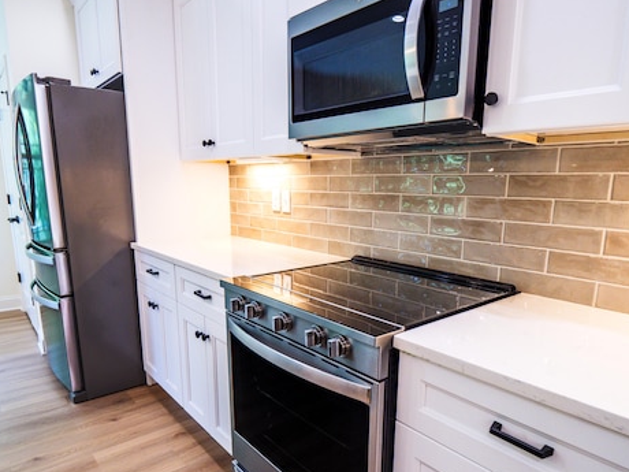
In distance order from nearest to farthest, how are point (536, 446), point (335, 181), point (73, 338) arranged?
point (536, 446)
point (335, 181)
point (73, 338)

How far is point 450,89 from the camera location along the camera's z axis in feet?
3.45

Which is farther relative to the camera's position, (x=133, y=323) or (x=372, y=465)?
(x=133, y=323)

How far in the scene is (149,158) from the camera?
252 cm

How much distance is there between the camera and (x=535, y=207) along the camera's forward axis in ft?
4.23

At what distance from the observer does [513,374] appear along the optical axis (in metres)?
0.76

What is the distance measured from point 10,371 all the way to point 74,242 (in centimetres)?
131

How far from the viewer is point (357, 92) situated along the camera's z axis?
131 centimetres

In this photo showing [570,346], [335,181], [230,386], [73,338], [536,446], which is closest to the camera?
[536,446]

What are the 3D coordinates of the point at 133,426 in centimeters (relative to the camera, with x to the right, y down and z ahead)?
(-97, 103, 221)

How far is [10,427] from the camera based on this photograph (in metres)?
2.23

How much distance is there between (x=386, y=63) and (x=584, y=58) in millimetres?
506

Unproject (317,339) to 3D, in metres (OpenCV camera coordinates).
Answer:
(0.01, 0.28, 1.10)

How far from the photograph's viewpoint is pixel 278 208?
235 centimetres

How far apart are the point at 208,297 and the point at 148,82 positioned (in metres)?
1.41

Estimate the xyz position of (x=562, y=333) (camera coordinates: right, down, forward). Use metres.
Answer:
(0.61, 0.24, 0.97)

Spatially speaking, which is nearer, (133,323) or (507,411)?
(507,411)

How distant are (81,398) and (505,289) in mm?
2431

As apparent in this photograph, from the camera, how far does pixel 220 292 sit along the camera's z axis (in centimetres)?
169

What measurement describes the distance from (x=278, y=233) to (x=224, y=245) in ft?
1.06

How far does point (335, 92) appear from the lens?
139 cm

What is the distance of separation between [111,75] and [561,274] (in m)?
2.56

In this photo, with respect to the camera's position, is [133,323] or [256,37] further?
[133,323]
